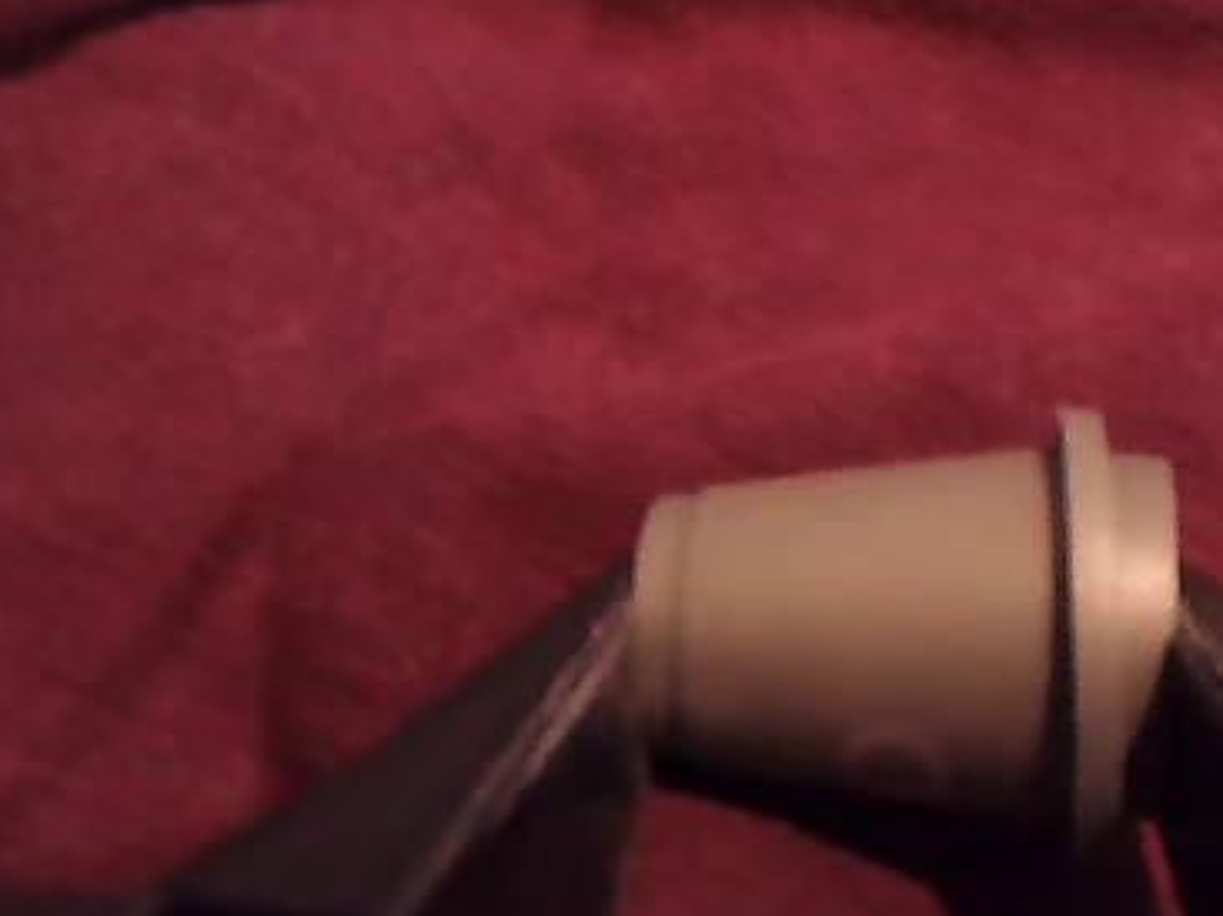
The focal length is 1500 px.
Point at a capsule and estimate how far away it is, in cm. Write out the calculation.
Position in the image: (900, 623)
Endpoints: (639, 537), (1166, 644)
Size in the image = √((1166 - 639)² + (644 - 537)²) = 538 px
True size ≈ 4.2 cm
Distance from the camera = focal length × true size / size in the image = 1500 × 4.2 / 538 = 11.7 cm
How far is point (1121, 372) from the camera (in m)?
0.155
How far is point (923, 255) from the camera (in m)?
0.160
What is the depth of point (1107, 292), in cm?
16.0
